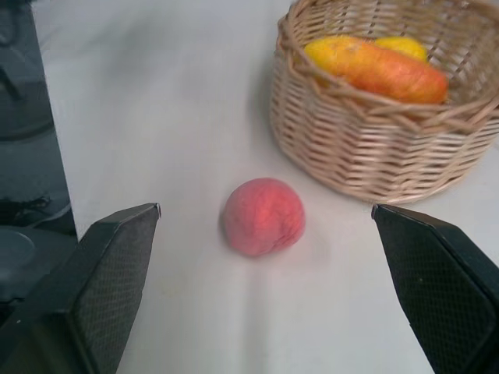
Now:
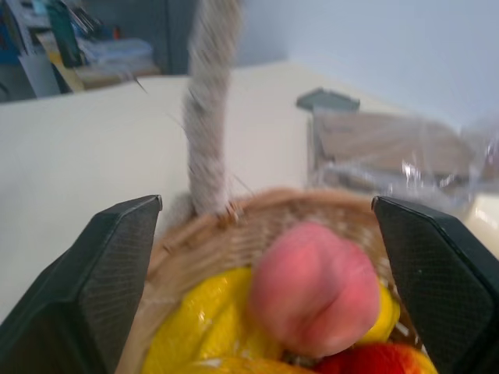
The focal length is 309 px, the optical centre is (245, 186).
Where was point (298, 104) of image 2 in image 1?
out of view
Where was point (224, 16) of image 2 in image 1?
out of view
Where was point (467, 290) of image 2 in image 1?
on the gripper
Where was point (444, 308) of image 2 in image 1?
on the gripper
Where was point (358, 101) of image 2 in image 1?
out of view
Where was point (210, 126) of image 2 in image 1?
out of view
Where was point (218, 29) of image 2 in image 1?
out of view
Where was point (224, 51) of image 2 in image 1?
out of view
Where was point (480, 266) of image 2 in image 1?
on the gripper
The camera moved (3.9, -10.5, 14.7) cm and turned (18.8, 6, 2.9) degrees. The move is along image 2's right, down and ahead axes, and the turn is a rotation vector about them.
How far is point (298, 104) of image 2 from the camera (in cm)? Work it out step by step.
In image 1: out of view, so can't triangulate
Estimated depth ≈ 62.5 cm
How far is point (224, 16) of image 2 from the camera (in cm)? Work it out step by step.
In image 1: out of view, so can't triangulate
Estimated depth ≈ 10.4 cm
